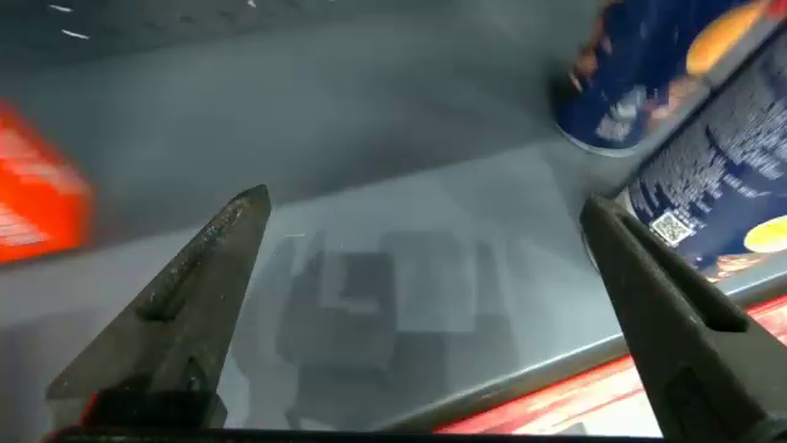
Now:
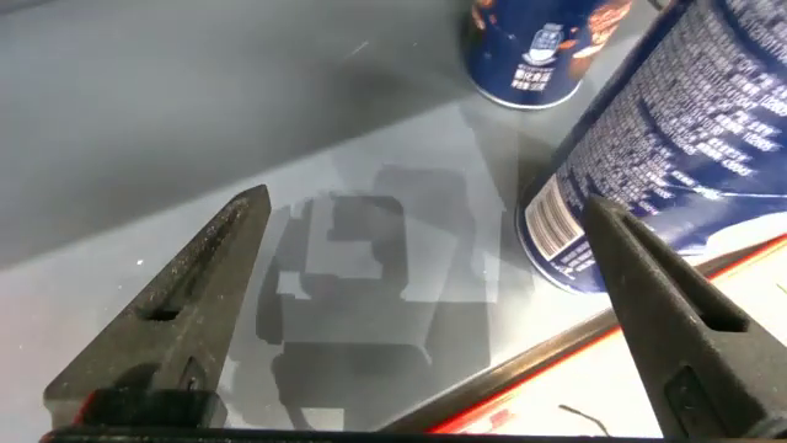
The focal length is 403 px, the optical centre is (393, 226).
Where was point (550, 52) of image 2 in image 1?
[632, 107]
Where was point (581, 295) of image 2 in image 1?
hidden
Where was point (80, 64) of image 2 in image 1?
[253, 82]
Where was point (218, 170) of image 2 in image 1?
[359, 171]
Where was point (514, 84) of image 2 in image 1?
[597, 131]
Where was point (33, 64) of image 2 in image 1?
[219, 79]
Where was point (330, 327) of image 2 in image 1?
[448, 299]
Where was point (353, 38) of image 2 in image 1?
[464, 85]
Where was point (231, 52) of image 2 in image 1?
[369, 85]
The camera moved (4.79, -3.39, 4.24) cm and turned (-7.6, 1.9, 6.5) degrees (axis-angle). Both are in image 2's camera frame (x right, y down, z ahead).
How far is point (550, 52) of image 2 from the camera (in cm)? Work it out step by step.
Same point in image 1: (632, 107)
Lens distortion: small
With the camera's turn undone = (632, 107) rotated by (7.6, -1.9, -6.5) degrees = (608, 22)
Parallax in x = 608 - 550 = 58 px
Pixels from centre = 608 - 393 = 215 px
Depth = (focal length * move right - pixels from centre * move ahead) / parallax = (403 * 4.79 - 215 * 4.24) / 58 = (1930.37 - 911.6) / 58 = 1018.77 / 58 = 17.6 cm
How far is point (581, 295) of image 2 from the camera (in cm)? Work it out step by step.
Same point in image 1: hidden, so can't triangulate
Depth ~ 16.8 cm
